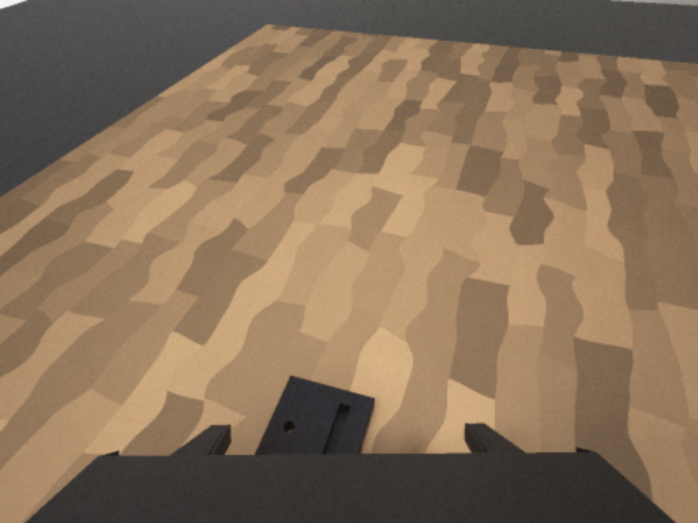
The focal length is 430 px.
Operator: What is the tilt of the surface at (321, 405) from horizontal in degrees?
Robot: 0
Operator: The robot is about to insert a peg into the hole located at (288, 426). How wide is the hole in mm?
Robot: 7
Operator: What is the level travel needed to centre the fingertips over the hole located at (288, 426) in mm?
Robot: 58
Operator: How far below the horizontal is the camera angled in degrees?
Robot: 45
